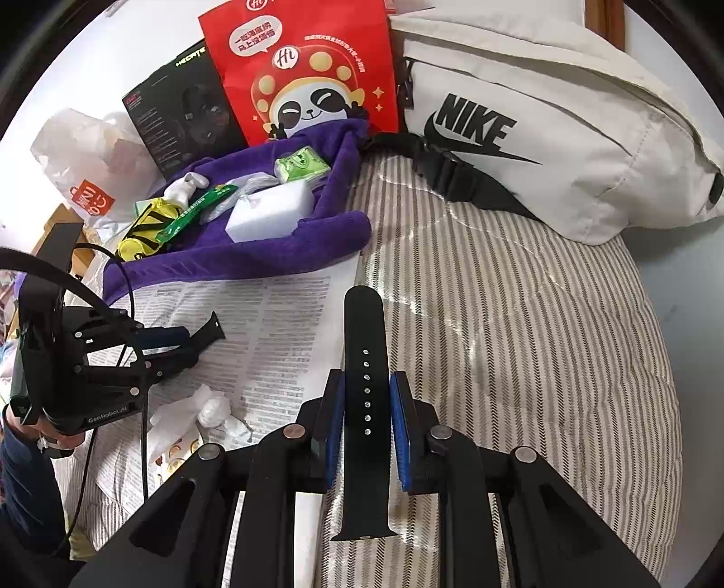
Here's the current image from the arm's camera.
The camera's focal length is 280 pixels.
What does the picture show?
A black gripper holds a dark watch-style strap over a striped padded surface, with bags, a box and a purple cloth holding small items behind it.
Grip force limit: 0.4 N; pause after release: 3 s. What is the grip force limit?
The grip force limit is 0.4 N.
Depth check: which is nearer the camera, the striped bedding located at x=520, y=339 or the strap located at x=210, y=333?
It's the striped bedding.
How far is the black box located at x=190, y=108 from me, looking through this camera?
Close to 277 millimetres.
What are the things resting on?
Striped padded fabric and printed paper
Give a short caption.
Gripper holding a black strap
